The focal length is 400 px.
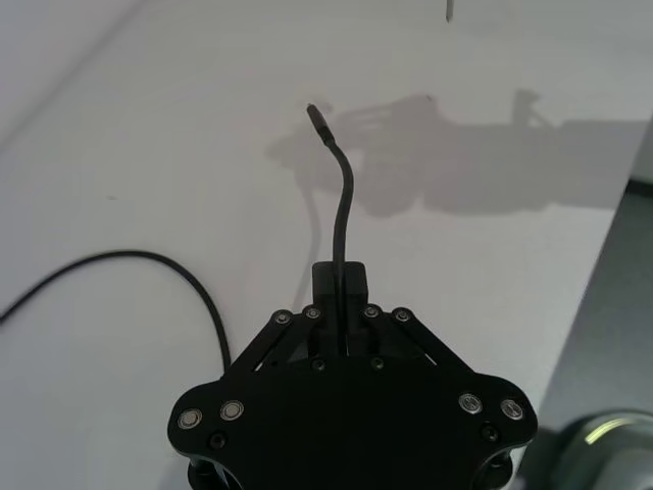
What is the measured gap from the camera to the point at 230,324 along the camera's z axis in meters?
0.225

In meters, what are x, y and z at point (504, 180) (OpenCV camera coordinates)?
(0.117, -0.039, 0.265)

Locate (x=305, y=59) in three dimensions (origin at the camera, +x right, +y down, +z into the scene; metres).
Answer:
(-0.020, -0.161, 0.361)

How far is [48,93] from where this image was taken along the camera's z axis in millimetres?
363

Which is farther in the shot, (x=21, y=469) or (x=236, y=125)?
(x=236, y=125)

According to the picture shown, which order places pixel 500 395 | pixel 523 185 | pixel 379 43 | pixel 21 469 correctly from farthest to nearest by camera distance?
1. pixel 379 43
2. pixel 523 185
3. pixel 21 469
4. pixel 500 395

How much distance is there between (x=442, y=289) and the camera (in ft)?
0.742

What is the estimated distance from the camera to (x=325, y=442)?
0.087m

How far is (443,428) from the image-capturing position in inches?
3.56

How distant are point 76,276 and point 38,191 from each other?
9.0cm

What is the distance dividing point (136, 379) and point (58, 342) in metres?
0.057

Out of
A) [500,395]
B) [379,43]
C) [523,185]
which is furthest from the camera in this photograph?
[379,43]

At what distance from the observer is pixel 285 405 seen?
96 mm

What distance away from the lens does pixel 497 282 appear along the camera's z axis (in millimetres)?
226

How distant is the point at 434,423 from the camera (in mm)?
92

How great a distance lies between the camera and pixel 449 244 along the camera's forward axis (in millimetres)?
242

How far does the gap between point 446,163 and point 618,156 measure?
0.118 meters

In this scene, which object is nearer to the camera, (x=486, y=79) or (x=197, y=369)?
(x=197, y=369)

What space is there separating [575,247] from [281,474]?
0.734ft

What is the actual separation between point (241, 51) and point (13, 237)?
0.244 metres

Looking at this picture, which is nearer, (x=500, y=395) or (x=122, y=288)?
(x=500, y=395)

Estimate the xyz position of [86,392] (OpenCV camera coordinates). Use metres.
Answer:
(-0.131, 0.083, 0.215)

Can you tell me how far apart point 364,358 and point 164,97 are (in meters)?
0.322
